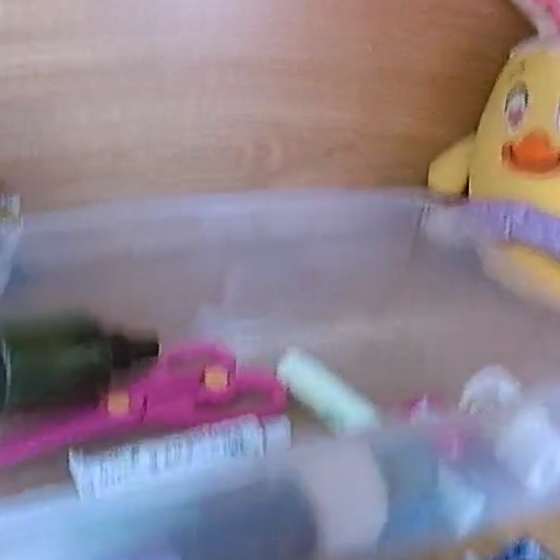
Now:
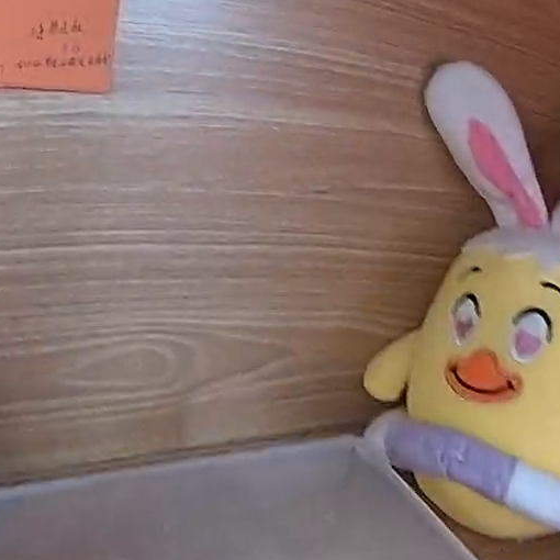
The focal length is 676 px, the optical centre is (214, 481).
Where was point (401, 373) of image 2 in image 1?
[462, 169]
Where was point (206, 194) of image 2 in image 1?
[273, 0]
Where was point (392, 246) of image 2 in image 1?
[445, 57]
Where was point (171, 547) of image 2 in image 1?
[257, 288]
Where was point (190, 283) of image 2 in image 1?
[262, 79]
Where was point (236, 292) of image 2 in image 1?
[304, 89]
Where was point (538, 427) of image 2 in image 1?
out of view
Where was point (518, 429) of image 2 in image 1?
out of view
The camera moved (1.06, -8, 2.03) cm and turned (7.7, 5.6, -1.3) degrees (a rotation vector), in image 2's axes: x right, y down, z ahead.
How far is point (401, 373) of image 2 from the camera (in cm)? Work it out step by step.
Same point in image 1: (462, 169)
Lens distortion: too large to triangulate
Depth ~ 41.9 cm
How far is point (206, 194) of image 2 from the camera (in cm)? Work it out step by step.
Same point in image 1: (273, 0)
Lens distortion: too large to triangulate
Depth ~ 32.6 cm
